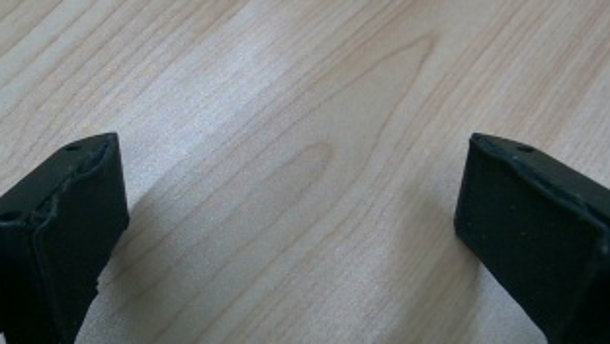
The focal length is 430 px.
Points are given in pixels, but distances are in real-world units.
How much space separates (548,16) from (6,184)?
0.161 meters

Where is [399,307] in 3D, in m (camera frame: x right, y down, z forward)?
(0.021, 0.030, 0.097)

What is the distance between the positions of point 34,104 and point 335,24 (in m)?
0.088

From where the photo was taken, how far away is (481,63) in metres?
0.127

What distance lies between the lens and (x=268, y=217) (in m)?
0.102

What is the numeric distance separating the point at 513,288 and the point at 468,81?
0.208ft

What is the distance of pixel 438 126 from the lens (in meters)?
0.117

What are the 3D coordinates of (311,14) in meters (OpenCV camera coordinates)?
(0.002, -0.047, 0.129)

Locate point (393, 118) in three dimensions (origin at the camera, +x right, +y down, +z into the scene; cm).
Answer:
(2.3, -1.4, 11.7)

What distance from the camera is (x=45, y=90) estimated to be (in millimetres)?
109

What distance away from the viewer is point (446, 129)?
117mm

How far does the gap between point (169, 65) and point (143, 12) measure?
0.071 ft

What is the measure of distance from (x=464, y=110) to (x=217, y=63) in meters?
0.069

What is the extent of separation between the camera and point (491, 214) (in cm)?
8.6

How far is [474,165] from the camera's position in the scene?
0.296 feet

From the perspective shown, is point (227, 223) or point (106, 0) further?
point (106, 0)

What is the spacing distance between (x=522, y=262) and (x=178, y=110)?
0.085 metres

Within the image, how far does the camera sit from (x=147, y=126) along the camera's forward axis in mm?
108

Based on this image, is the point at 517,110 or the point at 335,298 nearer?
the point at 335,298

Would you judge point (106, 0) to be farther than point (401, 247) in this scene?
Yes

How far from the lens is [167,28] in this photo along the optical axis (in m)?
0.121
